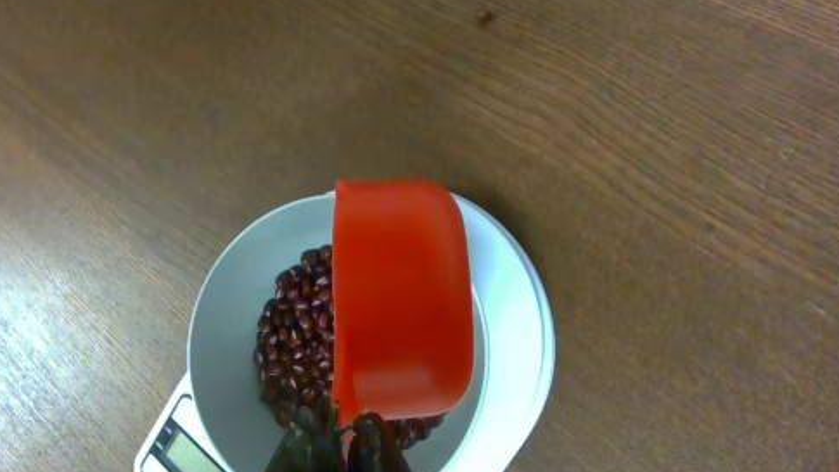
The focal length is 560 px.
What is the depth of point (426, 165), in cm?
30.5
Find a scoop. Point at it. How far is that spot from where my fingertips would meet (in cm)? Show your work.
Where the fingertips would meet: at (346, 439), depth: about 9.5 cm
Scoop: at (405, 344), depth: about 11.1 cm
Forward = object depth - fingertip depth = 11.1 - 9.5 = 1.6 cm
Right of the fingertips: about 1.2 cm
Down from the fingertips: about -1.3 cm
Distance = sqrt(forward^2 + right^2 + down^2) = sqrt(1.6^2 + 1.2^2 + (-1.3)^2) = 2.4 cm
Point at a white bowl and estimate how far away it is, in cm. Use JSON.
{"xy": [293, 229], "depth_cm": 24.0}
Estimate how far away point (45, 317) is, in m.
0.37
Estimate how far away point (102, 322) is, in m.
0.35
